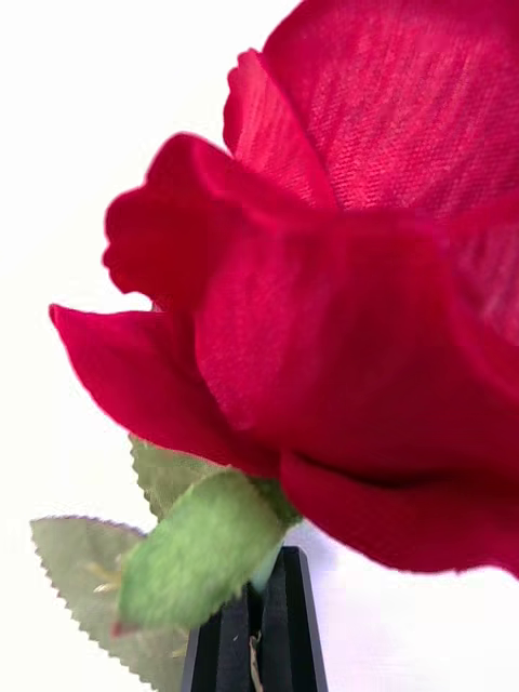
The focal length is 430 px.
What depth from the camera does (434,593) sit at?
0.375ft

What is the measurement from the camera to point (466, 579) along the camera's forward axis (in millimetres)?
115

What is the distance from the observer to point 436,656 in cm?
11.4

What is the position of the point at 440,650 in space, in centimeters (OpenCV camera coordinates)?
(5.0, 8.3, 11.4)

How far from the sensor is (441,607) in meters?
0.11

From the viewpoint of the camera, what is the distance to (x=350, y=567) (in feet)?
0.37

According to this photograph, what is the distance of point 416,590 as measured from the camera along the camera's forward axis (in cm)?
11.4

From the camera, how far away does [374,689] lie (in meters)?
0.11

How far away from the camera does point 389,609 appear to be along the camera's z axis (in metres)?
0.11

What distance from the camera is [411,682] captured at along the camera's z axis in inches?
4.46
